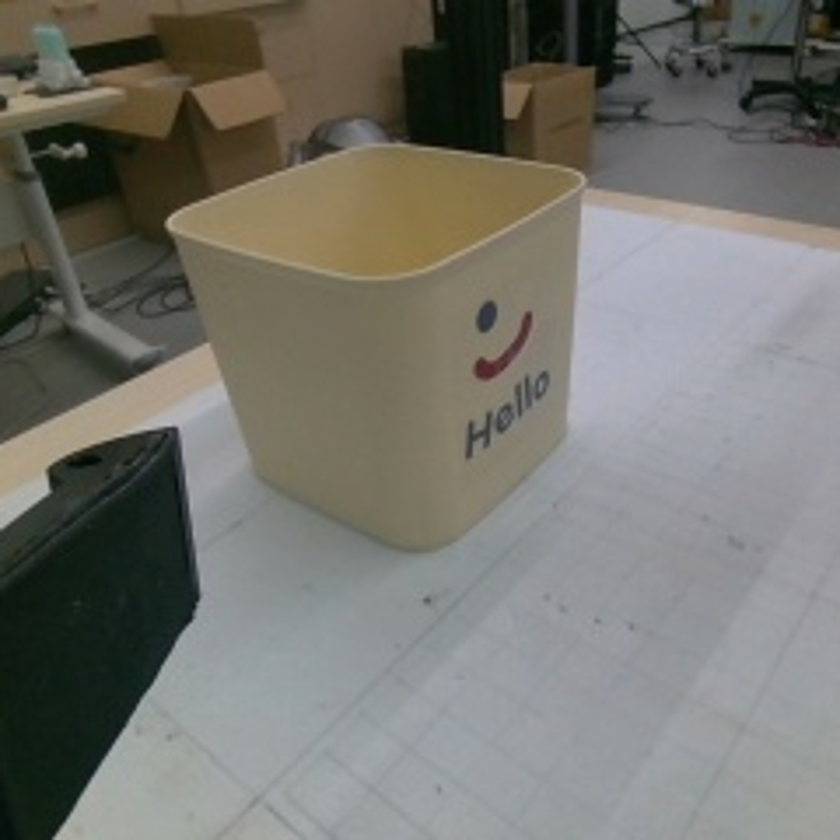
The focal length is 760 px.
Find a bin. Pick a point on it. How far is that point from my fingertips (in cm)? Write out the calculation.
Where the fingertips would meet: at (544, 470), depth ≈ 11.4 cm
Bin: at (348, 323), depth ≈ 29.3 cm
Forward = object depth - fingertip depth = 29.3 - 11.4 = 17.9 cm
Right of the fingertips ≈ -6.0 cm
Down from the fingertips ≈ -4.5 cm
Straight-line distance = sqrt(forward^2 + right^2 + down^2) = sqrt(17.9^2 + (-6.0)^2 + (-4.5)^2) = 19.4 cm
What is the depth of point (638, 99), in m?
3.450
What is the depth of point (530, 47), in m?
3.235
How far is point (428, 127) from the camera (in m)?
2.801
